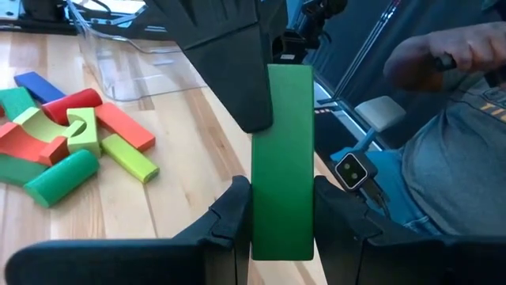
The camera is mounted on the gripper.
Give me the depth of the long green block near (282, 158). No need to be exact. approximately 10 cm
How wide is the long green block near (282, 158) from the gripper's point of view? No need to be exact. approximately 2 cm
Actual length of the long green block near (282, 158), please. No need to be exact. approximately 7 cm
